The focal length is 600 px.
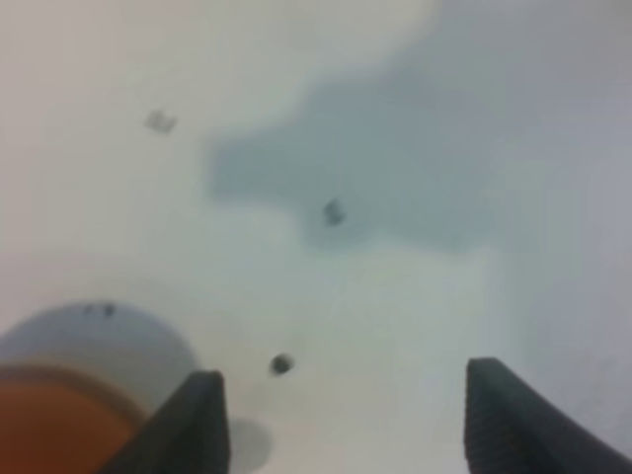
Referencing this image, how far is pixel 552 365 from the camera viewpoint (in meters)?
0.24

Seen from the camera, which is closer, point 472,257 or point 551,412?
point 551,412

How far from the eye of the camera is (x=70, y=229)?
212 millimetres

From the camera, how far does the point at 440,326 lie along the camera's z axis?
9.24 inches

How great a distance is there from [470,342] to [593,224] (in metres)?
0.07

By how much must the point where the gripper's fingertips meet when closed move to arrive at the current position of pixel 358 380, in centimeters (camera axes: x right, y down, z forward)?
(1.3, 2.5, 11.3)

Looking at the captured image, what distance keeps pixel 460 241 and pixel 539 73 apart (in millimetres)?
69

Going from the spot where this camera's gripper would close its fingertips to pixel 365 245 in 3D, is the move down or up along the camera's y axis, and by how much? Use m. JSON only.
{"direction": "up", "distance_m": 0.027}

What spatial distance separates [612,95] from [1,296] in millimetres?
235

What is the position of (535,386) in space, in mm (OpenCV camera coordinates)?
(87, 59, 243)

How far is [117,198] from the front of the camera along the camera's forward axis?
0.696ft

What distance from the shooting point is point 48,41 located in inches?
7.94

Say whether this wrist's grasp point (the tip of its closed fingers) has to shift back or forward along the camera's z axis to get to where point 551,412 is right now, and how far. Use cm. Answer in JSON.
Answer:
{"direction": "back", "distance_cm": 2.9}

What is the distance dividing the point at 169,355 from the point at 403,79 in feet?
0.43

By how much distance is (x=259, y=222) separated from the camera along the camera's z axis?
0.721 feet

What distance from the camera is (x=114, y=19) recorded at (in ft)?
0.67

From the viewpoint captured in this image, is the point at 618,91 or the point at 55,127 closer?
the point at 55,127

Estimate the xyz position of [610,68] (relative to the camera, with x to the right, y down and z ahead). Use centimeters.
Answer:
(11.0, -6.4, 22.9)

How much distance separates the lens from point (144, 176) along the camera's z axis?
0.21m

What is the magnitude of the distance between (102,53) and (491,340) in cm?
17.7

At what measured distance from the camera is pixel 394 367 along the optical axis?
0.769ft

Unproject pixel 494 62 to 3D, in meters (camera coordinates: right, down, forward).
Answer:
(0.065, -0.065, 0.223)

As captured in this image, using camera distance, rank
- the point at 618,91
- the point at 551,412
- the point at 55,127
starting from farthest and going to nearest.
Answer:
1. the point at 618,91
2. the point at 55,127
3. the point at 551,412

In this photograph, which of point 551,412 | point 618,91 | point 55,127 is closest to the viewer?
point 551,412

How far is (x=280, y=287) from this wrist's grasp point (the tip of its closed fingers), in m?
0.11

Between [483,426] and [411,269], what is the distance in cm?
12.6
